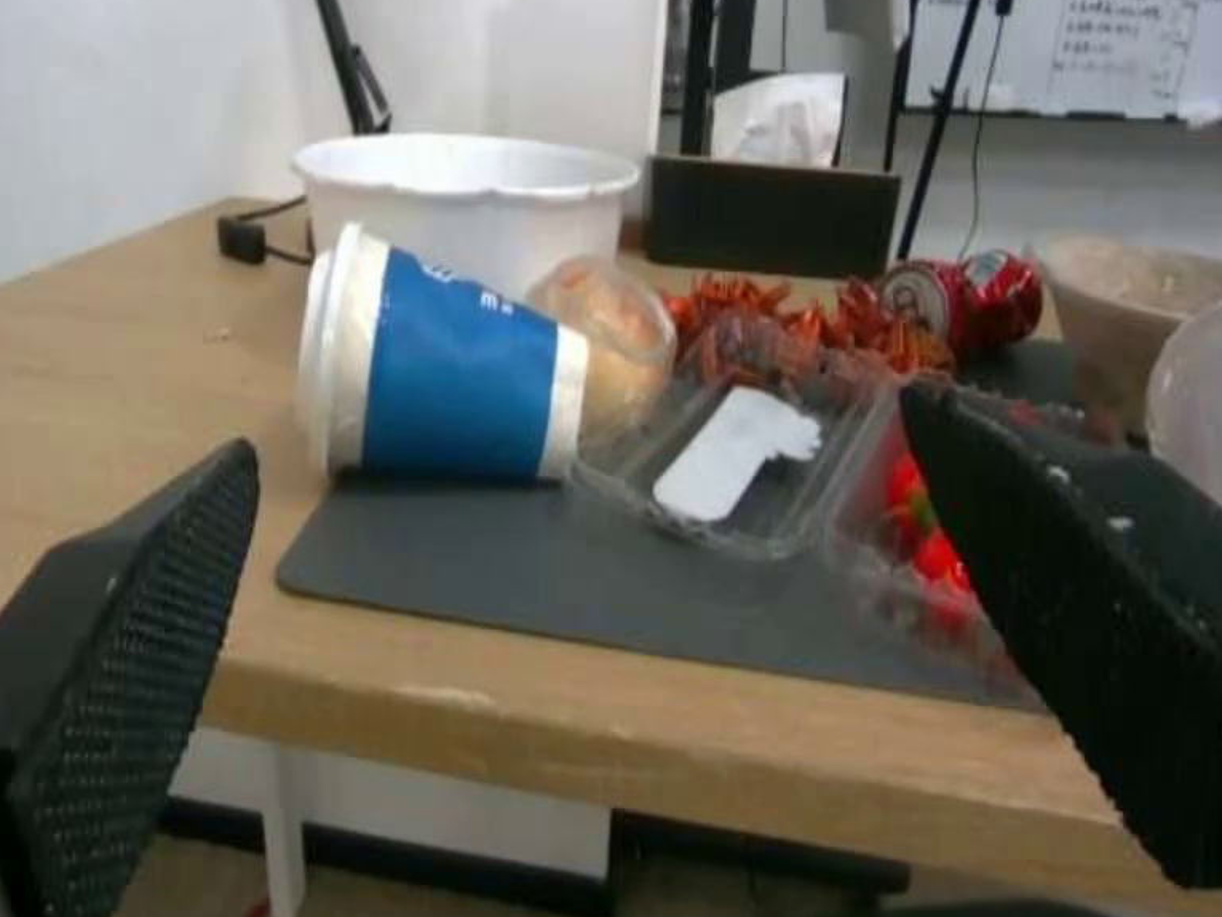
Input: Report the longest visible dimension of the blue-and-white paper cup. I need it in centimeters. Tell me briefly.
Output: Maybe 11.7 centimeters.
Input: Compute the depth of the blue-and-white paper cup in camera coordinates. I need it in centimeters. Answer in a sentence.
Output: It's roughly 31.8 centimeters from the lens.
